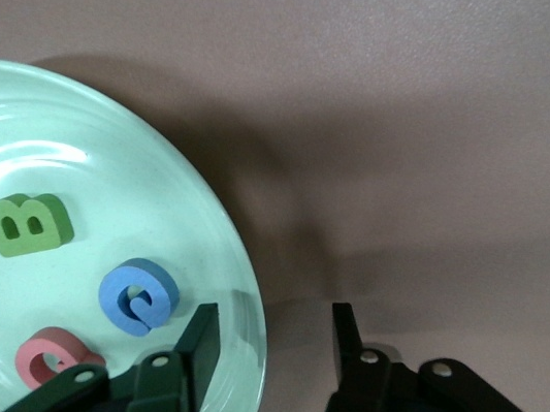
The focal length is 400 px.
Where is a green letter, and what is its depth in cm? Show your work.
Position in the image: (26, 225)
Edges: (22, 194), (37, 251)
Size in the image = √((37 - 22)² + (251 - 194)²) = 59 px
Actual size ≈ 2.4 cm
Depth = focal length · actual size / size in the image = 400 · 2.4 / 59 = 16.3 cm
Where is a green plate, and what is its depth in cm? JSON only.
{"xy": [44, 134], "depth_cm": 15.8}
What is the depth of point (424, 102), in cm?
14.0
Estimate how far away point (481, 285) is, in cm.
15.2
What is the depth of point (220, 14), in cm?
14.2
